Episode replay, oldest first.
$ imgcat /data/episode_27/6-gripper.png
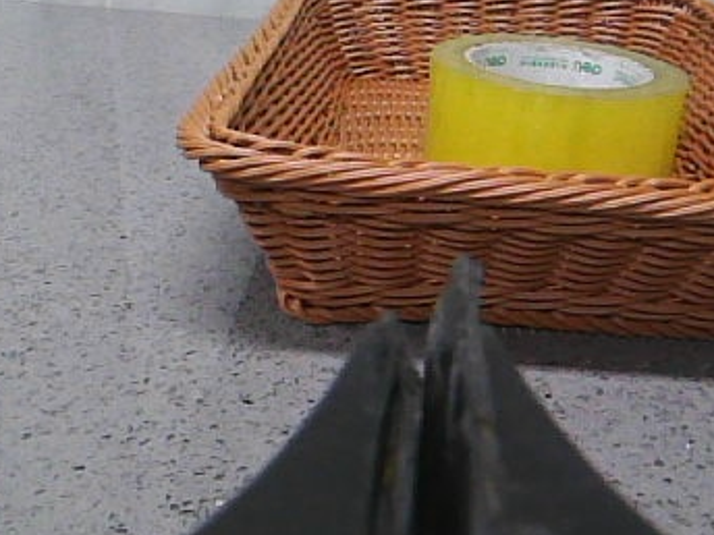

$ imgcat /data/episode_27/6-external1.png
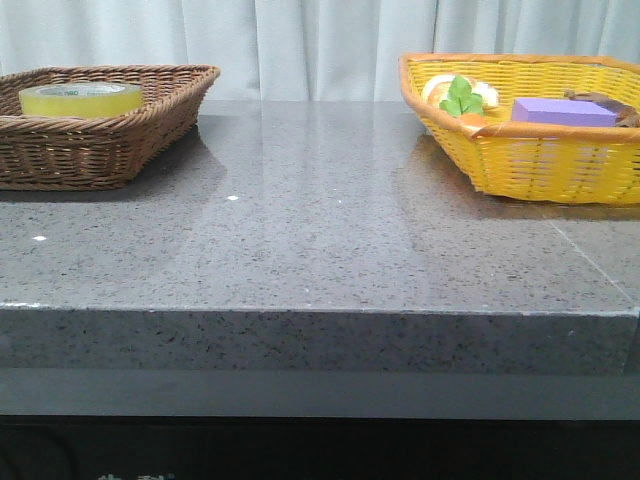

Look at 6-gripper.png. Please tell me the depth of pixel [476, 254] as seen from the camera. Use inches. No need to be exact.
Approximately 12 inches
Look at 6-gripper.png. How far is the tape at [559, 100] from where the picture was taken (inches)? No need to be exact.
Approximately 15 inches
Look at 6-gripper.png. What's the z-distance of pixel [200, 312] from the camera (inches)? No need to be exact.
Approximately 14 inches
